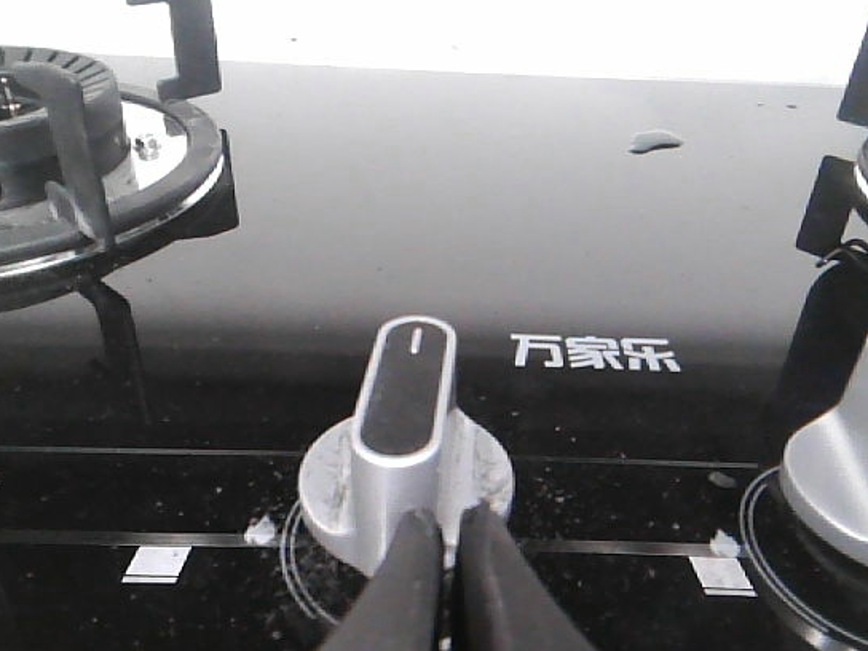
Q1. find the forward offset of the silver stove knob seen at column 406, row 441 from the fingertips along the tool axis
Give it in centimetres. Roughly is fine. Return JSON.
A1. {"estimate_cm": 2}

